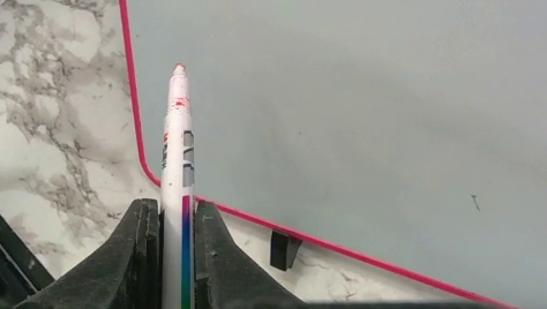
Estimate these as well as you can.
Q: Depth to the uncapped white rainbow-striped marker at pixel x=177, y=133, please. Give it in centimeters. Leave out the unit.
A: 15.8
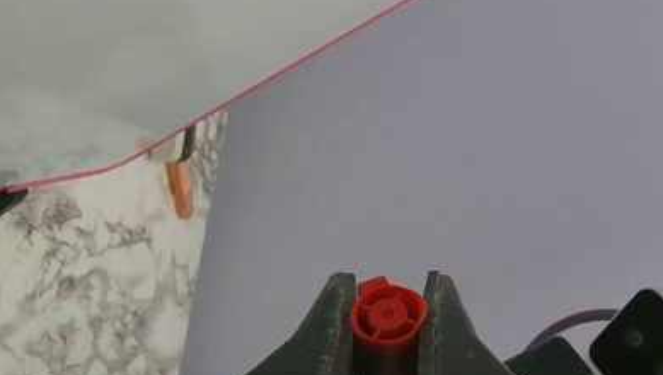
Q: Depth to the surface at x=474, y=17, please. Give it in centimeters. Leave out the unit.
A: 89.6
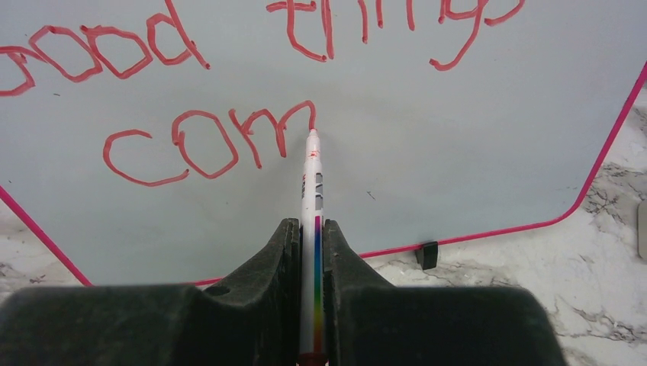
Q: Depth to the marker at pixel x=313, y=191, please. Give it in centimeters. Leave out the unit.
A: 15.2
